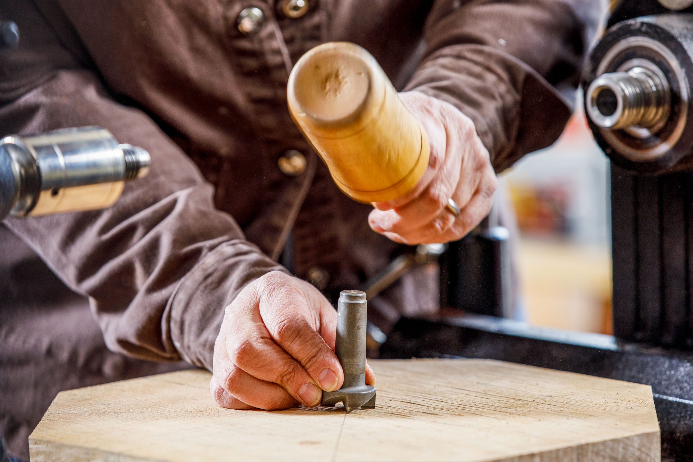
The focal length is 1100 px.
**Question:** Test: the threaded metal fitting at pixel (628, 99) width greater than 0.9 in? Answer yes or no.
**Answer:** Yes

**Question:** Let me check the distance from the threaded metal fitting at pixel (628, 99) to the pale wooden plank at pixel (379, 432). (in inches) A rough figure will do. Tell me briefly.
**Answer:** approx 11 in

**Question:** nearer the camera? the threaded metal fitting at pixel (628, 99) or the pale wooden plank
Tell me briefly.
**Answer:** Closer: the pale wooden plank

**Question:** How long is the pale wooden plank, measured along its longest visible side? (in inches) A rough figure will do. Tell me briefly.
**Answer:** around 14 in

